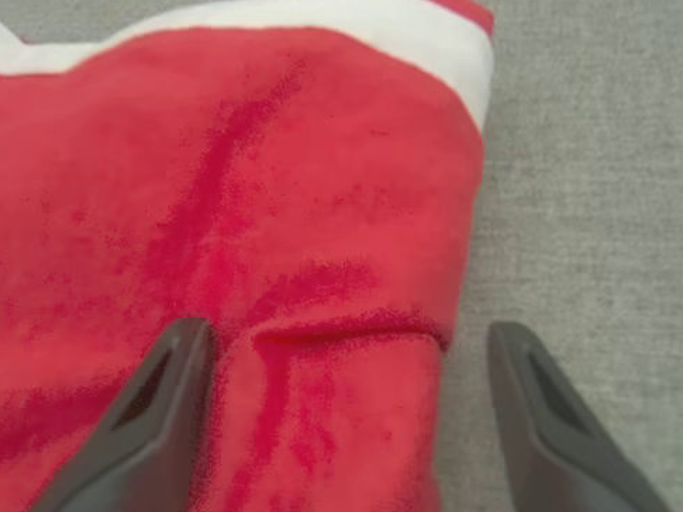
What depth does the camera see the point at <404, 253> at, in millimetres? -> Approximately 103 millimetres
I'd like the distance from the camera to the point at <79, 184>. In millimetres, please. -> Approximately 107 millimetres
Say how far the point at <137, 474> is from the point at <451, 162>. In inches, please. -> Approximately 2.6 inches
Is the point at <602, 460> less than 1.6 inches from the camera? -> No
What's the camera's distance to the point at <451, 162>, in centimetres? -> Approximately 11.0 centimetres
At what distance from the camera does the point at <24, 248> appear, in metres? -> Approximately 0.104 metres
